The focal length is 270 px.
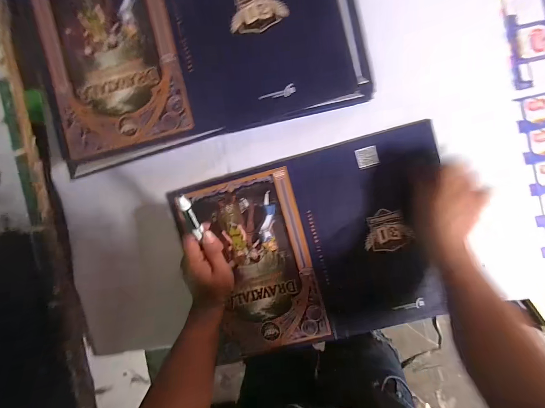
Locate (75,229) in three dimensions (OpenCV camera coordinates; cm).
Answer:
(-32.9, 4.1, 46.3)

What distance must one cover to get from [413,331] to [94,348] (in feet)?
3.72

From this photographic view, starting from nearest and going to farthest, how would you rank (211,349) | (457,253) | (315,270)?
(457,253) → (211,349) → (315,270)

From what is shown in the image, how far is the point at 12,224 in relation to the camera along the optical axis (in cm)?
44.2

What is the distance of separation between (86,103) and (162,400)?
0.42 metres

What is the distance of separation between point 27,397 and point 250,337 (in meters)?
0.33

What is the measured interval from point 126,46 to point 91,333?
18.30 inches

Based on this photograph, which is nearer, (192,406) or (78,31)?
(192,406)

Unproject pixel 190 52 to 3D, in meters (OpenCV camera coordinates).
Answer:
(-0.120, -0.222, 0.388)

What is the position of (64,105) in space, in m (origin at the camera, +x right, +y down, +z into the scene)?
(-0.307, -0.147, 0.402)

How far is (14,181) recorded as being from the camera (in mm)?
442

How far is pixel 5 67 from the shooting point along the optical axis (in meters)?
0.43

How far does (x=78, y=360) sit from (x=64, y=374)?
0.073ft

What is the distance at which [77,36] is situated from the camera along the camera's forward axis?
39.3 cm

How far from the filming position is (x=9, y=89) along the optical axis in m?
0.43

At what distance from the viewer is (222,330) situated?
46.3 cm

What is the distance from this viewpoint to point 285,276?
44.4 centimetres

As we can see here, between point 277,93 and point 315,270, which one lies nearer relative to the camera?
point 277,93

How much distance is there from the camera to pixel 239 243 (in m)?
0.45

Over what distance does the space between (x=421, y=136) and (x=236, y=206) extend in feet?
1.02

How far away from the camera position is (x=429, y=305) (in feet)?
1.33

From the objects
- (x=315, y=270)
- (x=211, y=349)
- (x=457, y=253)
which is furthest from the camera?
(x=315, y=270)

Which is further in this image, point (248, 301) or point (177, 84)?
point (248, 301)
